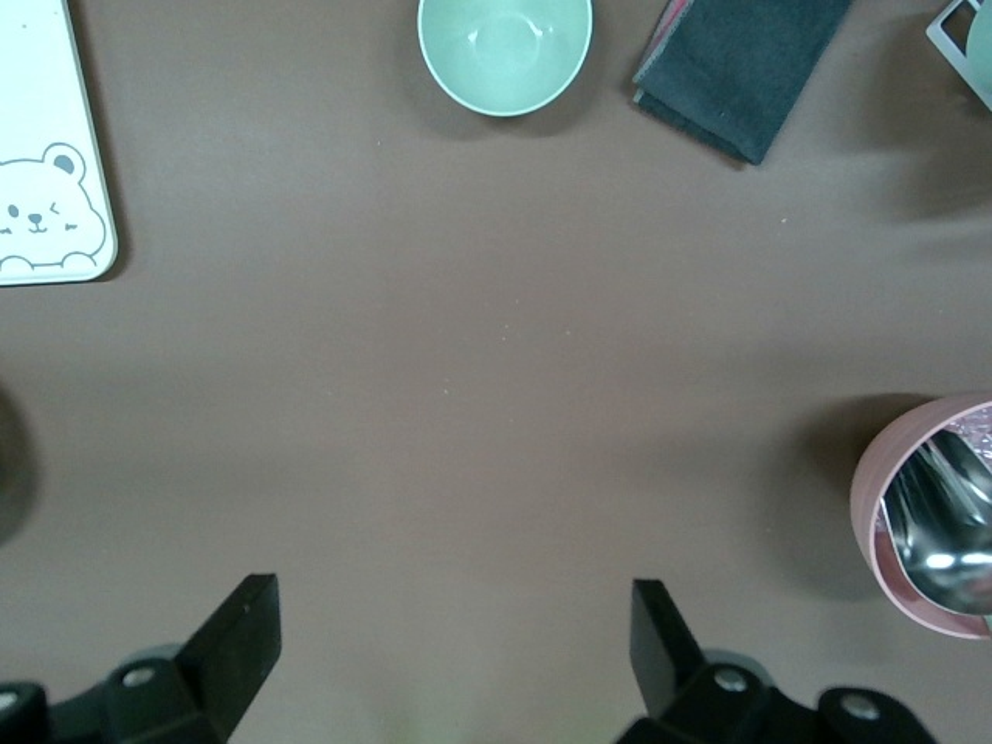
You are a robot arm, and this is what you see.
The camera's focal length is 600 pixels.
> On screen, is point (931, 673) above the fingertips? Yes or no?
No
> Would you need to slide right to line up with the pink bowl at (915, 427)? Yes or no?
Yes
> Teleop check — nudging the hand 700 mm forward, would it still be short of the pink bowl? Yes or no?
No
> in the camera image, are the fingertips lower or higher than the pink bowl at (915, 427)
Lower
